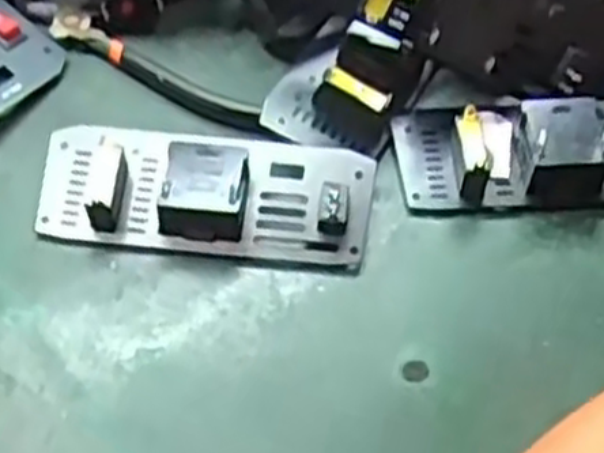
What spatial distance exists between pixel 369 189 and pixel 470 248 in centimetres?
5.0

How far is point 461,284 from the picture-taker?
42.5 cm

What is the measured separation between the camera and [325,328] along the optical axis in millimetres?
414

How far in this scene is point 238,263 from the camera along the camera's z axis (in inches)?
17.04

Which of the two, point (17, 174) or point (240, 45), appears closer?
point (17, 174)

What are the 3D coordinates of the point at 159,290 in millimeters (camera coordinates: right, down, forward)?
(-59, 26, 422)

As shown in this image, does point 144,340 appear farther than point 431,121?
No

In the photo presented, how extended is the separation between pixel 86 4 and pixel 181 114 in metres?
0.08

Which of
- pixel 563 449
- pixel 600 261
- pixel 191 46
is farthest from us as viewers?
pixel 191 46

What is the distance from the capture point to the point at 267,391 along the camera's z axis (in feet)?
1.29

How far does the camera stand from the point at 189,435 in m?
0.38

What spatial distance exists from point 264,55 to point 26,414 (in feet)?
0.70

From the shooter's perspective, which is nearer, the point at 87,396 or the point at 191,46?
the point at 87,396

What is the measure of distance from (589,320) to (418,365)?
76 millimetres

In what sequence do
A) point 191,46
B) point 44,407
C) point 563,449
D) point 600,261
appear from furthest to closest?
point 191,46, point 600,261, point 44,407, point 563,449

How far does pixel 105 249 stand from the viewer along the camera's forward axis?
0.43m

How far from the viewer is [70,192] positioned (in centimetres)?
44.2

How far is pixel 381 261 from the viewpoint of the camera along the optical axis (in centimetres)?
43.5

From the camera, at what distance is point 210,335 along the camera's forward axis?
0.41m

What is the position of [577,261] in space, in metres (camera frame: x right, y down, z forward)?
(0.119, 0.015, 0.439)

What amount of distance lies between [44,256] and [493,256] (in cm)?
19.1

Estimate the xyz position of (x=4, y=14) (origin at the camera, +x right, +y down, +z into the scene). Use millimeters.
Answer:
(-138, -99, 481)

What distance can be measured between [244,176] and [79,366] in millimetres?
105
